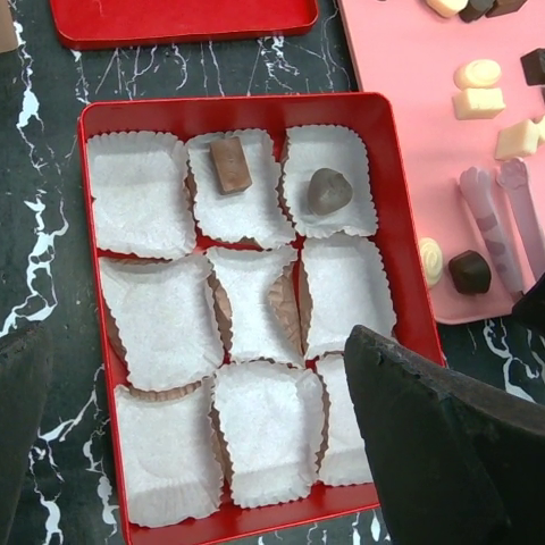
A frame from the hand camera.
Going by the photo, to move the red box at pixel (x=187, y=118) to where the pink tray at pixel (x=412, y=45) is, would you go right or left?
Answer:
Right.
Does the gripper overshoot the red box at pixel (x=187, y=118) with its fingertips when it advances 0.5m in its pointing direction?
Answer:
Yes.
